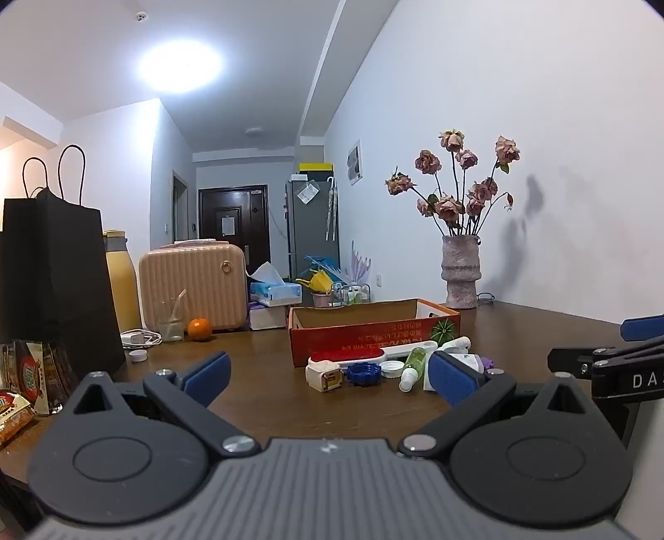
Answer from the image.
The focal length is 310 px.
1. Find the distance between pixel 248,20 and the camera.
The picture puts pixel 248,20 at a depth of 1.63 m.
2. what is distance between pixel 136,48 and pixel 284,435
The 3D distance between pixel 136,48 and pixel 284,435 comes to 2.80 m.
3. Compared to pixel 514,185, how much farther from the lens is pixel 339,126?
The offset in depth of pixel 339,126 relative to pixel 514,185 is 2.15 m.
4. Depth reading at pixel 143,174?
From the viewpoint of this photo, pixel 143,174 is 2.51 m away.
